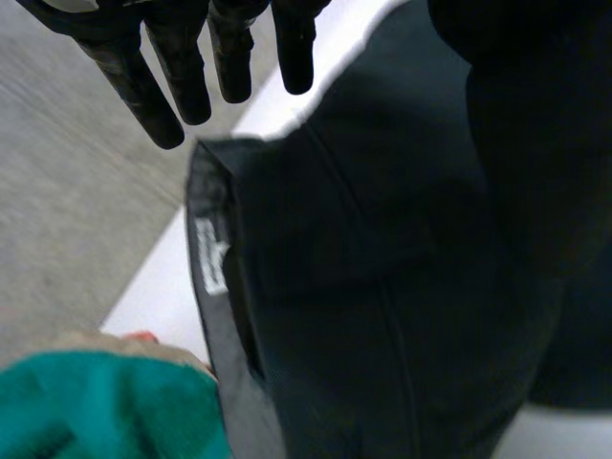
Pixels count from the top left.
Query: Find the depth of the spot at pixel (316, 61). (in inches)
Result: 23.1 in
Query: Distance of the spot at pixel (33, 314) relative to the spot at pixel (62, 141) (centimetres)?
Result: 25.5 cm
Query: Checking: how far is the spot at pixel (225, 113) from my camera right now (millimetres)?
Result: 722 mm
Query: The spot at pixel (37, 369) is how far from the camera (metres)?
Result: 0.238 m
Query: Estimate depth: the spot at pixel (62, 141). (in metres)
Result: 0.551 m
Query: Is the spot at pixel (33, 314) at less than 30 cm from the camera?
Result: No
